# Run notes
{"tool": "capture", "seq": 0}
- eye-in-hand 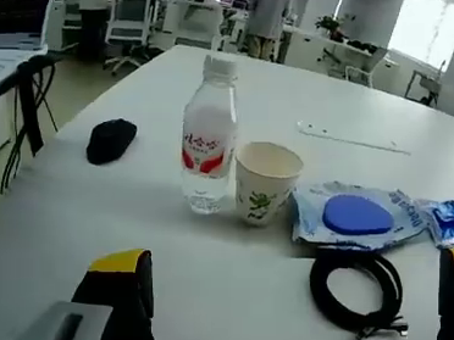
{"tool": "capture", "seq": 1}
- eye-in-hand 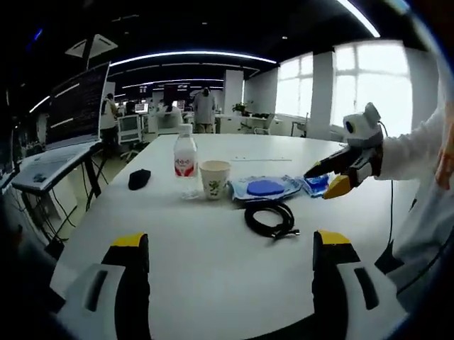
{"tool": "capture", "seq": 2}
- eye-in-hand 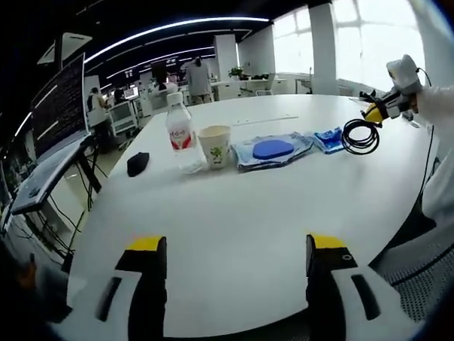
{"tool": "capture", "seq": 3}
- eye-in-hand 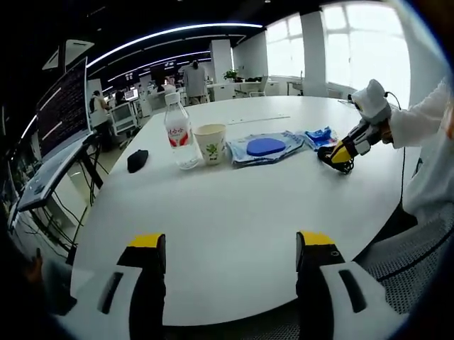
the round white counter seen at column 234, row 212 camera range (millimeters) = 234
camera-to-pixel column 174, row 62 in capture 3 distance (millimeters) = 2526
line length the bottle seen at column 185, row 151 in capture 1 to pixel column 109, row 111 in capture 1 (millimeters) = 3146
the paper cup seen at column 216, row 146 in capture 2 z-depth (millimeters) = 319
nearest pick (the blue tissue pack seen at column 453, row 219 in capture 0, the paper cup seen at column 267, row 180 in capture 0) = paper cup
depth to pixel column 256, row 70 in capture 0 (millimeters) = 849
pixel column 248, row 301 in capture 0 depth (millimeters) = 222
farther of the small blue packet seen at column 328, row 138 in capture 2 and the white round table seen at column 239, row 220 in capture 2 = small blue packet
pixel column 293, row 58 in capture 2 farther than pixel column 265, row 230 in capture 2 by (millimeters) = 2807
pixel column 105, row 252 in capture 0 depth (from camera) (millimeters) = 241
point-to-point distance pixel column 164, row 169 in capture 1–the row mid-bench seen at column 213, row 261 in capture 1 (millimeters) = 395
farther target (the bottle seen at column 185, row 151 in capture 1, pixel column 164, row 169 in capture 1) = pixel column 164, row 169 in capture 1
